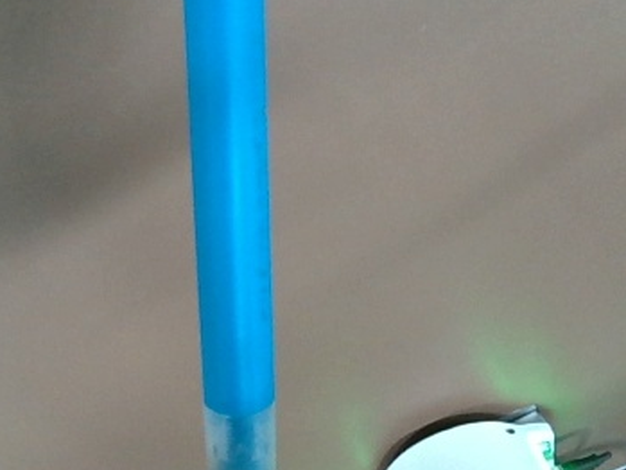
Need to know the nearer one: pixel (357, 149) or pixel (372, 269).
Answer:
pixel (357, 149)
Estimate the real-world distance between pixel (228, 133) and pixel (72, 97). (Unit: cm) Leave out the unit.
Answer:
24.6
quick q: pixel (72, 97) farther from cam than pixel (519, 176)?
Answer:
no
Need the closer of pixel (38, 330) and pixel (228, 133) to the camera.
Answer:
pixel (228, 133)
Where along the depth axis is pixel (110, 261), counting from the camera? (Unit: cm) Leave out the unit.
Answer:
41.3
